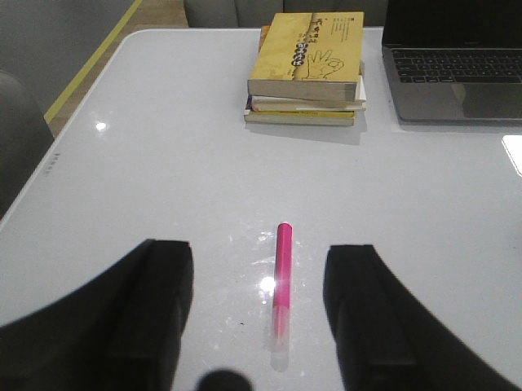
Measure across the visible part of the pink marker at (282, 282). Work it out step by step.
Real size ≈ 12.5 cm
Edges: (280, 351), (284, 223)
Size in the image = √((284 - 280)² + (351 - 223)²) = 128 px
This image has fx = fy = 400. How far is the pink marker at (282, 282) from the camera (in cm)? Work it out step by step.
Distance = focal length × real size / size in the image = 400 × 12.5 / 128 = 39.1 cm
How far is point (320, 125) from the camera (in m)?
0.56
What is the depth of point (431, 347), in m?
0.07
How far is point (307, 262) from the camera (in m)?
0.41
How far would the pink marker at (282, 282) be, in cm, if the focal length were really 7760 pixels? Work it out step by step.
Distance = focal length × real size / size in the image = 7760 × 12.5 / 128 = 757.8 cm
